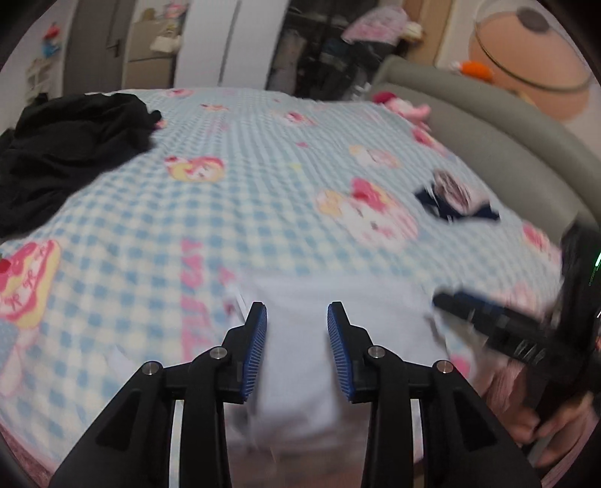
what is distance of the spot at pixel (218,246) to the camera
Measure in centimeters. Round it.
Roughly 23 centimeters from the viewpoint.
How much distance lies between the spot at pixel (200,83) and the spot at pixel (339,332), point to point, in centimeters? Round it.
The distance is about 205 centimeters.
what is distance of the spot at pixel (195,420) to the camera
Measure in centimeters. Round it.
Depth: 4 centimeters.
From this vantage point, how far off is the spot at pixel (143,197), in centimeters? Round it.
25 centimeters or so.
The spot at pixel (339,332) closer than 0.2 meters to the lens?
yep
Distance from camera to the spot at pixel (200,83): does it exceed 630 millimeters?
yep
